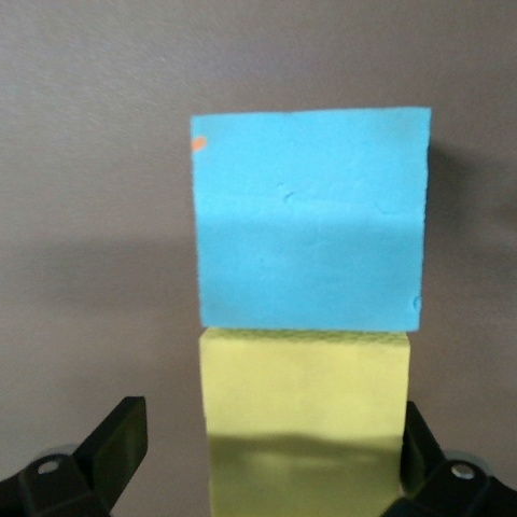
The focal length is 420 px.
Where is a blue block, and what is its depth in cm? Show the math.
Position in the image: (310, 196)
Edge pixels: (196, 219), (423, 219)
Size in the image = 423 - 196 = 227 px
True size: about 5.8 cm
Distance = focal length * true size / size in the image = 420 * 5.8 / 227 = 10.7 cm
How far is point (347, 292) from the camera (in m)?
0.110
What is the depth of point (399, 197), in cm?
10.3
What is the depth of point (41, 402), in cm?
19.9
